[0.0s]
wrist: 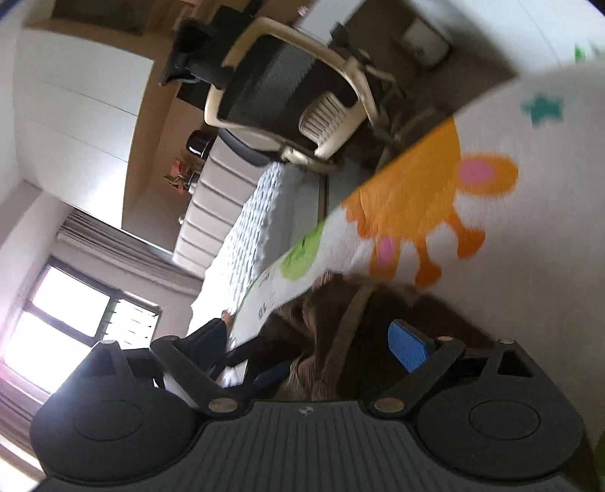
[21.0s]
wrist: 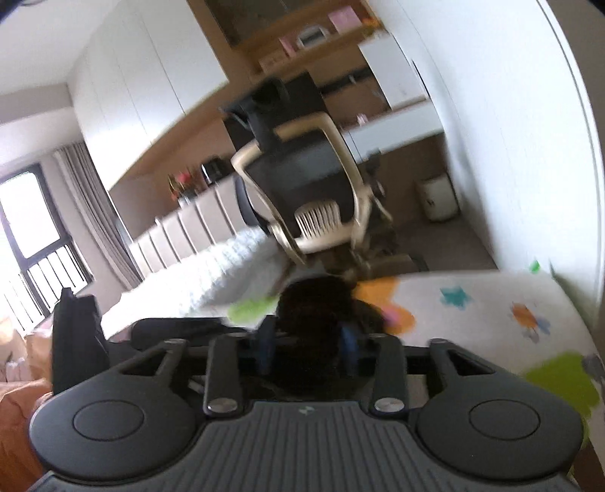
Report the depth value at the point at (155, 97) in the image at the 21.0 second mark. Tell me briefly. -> The point at (155, 97) in the image at the 21.0 second mark sits about 147.2 cm away.
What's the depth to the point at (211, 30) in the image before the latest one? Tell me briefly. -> 63.2 cm, roughly.
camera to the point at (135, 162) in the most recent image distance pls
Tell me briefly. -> Maybe 178.1 cm.
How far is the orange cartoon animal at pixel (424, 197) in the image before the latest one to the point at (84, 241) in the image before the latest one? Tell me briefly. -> 321.9 cm or so.
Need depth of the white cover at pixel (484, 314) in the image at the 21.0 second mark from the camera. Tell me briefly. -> 28.8 cm or so.
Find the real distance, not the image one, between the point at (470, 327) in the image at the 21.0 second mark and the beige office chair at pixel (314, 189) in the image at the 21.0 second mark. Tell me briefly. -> Roughly 93.4 cm.
